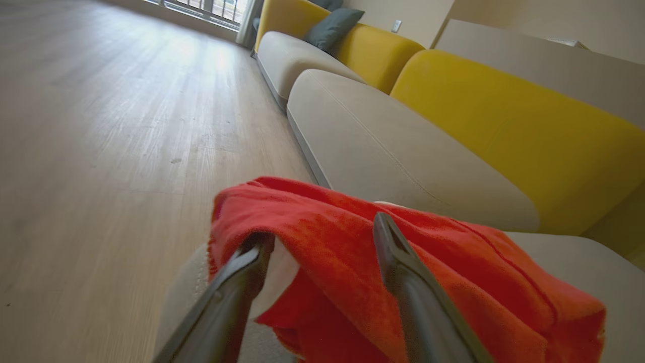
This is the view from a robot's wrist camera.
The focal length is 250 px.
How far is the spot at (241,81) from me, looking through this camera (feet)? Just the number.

5.8

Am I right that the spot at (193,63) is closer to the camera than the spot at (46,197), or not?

No

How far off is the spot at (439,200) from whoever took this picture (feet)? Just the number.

1.7

